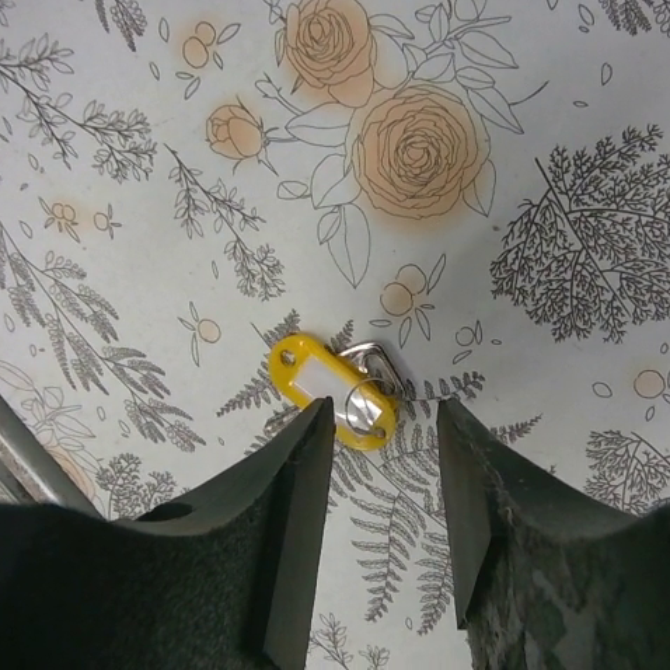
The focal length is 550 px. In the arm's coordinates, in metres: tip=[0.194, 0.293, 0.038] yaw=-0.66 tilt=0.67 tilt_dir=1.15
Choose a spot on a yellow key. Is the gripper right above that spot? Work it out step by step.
Yellow key: pixel (304, 372)
Where the gripper would land: (405, 376)
Gap right in the image ~ -0.032 m
Gap up in the image ~ 0.002 m
Image right, in the arm's axes = (cos(yaw), sin(yaw)) = (cos(-0.66), sin(-0.66)) = (0.790, -0.613)
Image up, in the arm's axes = (-sin(yaw), cos(yaw)) = (0.613, 0.790)
Move = gap right * image right + gap up * image up = -0.032 * (0.790, -0.613) + 0.002 * (0.613, 0.790) = (-0.024, 0.021) m
Target = tip + move = (0.194, 0.293) + (-0.024, 0.021) = (0.170, 0.314) m
Distance to move = sqrt((-0.024)**2 + 0.021**2) = 0.032 m
Lined up (within 0.02 m)? 0.032 >= 0.02, so no
